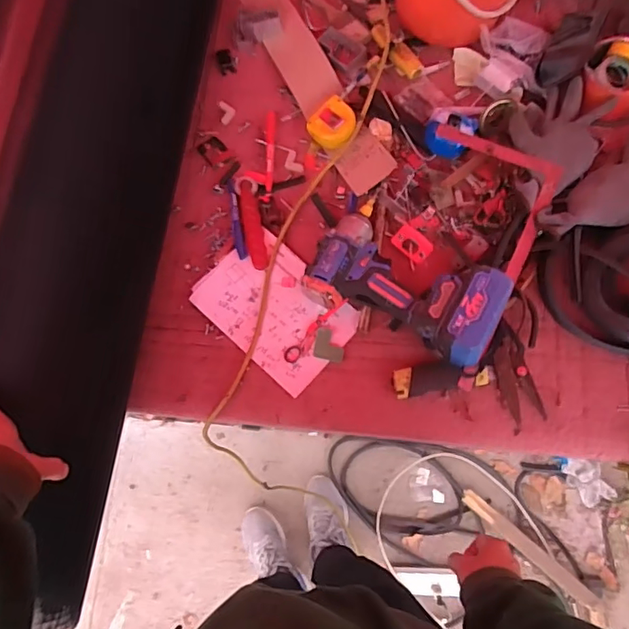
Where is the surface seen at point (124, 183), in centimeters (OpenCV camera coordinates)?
(-24.2, -16.7, 65.9)

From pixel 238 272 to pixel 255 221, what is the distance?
78mm

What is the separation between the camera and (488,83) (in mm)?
758

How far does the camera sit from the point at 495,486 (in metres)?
1.32

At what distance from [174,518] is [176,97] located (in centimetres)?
107.2

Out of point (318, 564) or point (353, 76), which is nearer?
point (353, 76)

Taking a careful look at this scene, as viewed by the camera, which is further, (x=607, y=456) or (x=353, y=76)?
(x=353, y=76)

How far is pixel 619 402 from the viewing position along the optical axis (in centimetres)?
67.5

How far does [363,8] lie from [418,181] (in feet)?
1.02

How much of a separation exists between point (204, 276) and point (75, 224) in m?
0.18

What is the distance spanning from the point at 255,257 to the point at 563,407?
1.506 ft

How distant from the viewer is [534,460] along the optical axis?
51.89 inches

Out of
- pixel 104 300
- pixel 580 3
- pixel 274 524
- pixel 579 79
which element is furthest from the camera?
pixel 274 524

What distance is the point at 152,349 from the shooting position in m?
0.72

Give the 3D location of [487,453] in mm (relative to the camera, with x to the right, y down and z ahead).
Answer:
(448, 360, 1339)

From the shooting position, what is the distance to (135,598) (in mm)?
1306

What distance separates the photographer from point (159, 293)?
2.449 ft

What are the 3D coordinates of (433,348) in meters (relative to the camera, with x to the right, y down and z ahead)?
(0.150, 0.043, 0.649)

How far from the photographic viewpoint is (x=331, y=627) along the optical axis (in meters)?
0.36

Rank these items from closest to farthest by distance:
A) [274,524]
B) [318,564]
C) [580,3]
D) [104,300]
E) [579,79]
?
[104,300] → [579,79] → [580,3] → [318,564] → [274,524]

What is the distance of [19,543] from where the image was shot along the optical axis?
418mm

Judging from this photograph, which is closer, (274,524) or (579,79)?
(579,79)

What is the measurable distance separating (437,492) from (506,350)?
0.76m
